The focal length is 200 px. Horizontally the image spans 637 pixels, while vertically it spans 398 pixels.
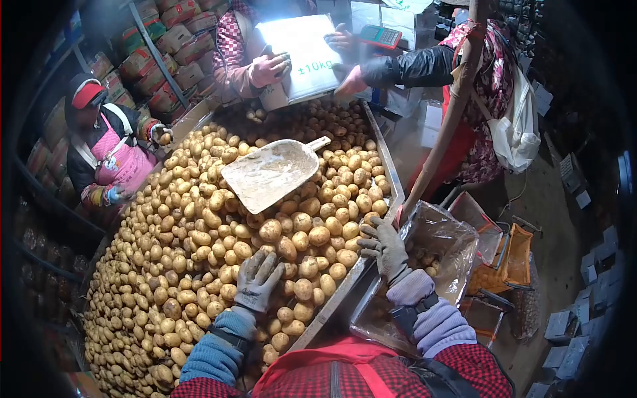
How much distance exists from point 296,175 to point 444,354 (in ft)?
1.841

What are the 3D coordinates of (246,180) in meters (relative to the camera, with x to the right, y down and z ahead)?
(-0.200, -0.060, 0.517)

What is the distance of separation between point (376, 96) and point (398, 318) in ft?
4.614

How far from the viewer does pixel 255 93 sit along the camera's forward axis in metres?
0.549

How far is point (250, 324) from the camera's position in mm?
359

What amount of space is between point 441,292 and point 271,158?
0.657m

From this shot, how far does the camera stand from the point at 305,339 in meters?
0.401

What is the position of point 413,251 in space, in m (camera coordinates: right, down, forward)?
(0.356, 0.188, 0.727)

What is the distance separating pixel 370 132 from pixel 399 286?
0.584 metres

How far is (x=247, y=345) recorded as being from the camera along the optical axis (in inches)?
13.40

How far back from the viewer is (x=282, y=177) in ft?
1.873

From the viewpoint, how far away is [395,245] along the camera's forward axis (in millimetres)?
408

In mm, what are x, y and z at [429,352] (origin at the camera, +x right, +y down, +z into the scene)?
(211, 296, 280)

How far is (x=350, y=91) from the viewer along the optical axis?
57.4 centimetres

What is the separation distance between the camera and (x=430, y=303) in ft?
1.108

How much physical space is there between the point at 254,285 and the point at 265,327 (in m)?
0.171

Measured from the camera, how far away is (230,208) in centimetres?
53.5

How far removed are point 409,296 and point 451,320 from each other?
110 mm
